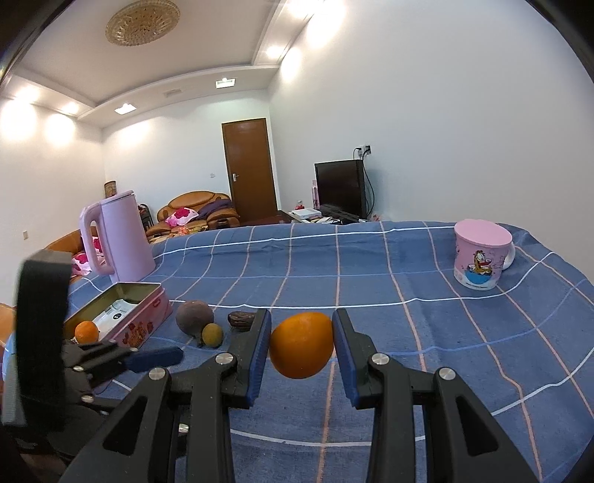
Find the distance between point 349,86 and the camera.
146 cm.
How far from point 349,86 is point 231,165?
Around 305 cm.
700 cm: is point 189,176 farther than that from the camera?
no
Need depth of point 405,197 from the camera.
Depth: 131 cm.
How far is point 129,307 from where the picture was taken?
Roughly 33 cm from the viewpoint.
Straight-line distance, point 284,299 to point 405,197?
Looks like 128 cm.
Are the camera and point 284,299 separated by more than 60 cm?
no
Is point 432,102 more in the foreground than point 231,165?
yes
